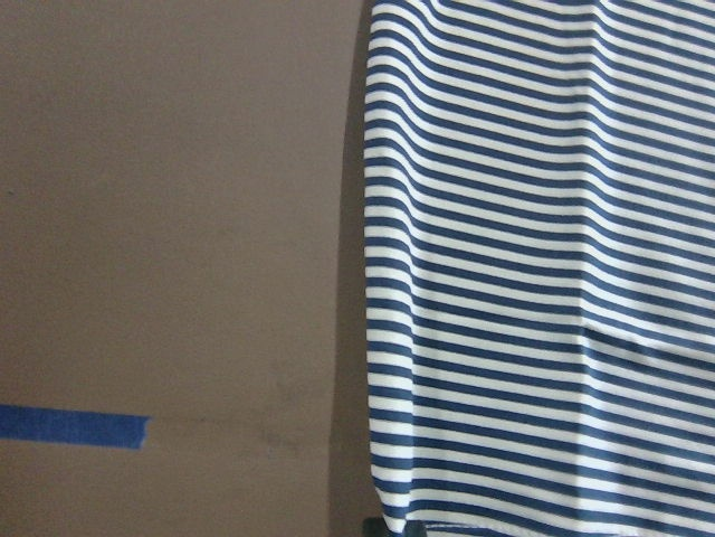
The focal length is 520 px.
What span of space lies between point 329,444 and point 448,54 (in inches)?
5.89

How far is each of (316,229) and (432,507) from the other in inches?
3.95

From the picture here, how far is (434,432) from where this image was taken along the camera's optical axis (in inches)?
6.92

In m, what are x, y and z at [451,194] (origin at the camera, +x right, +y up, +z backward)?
(0.034, 0.028, -0.190)

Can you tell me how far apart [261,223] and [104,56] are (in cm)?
8.1

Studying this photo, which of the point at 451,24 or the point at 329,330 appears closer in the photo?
the point at 329,330

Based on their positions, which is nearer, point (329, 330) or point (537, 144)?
point (329, 330)

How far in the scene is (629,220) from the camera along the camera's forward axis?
0.202m

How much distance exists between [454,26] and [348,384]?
142 mm

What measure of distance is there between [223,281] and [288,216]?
0.031 m

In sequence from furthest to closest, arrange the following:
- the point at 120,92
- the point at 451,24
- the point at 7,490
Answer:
the point at 451,24
the point at 120,92
the point at 7,490

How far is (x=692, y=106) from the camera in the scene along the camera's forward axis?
213mm

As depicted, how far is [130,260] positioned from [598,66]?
0.192m

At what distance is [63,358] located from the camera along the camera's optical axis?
0.546ft

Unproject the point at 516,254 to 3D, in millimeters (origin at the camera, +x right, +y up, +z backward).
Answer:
(58, 6, -190)

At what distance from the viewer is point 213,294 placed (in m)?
0.174

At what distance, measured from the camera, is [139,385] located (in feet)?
0.550

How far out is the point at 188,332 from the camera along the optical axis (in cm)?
17.1

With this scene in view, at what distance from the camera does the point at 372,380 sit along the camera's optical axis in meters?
0.169

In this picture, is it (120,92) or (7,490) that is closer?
(7,490)

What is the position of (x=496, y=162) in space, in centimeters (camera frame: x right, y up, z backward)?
(5.2, 4.1, -19.5)

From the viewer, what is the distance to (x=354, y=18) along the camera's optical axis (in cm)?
19.4

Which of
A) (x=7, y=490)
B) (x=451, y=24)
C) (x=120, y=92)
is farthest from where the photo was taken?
(x=451, y=24)
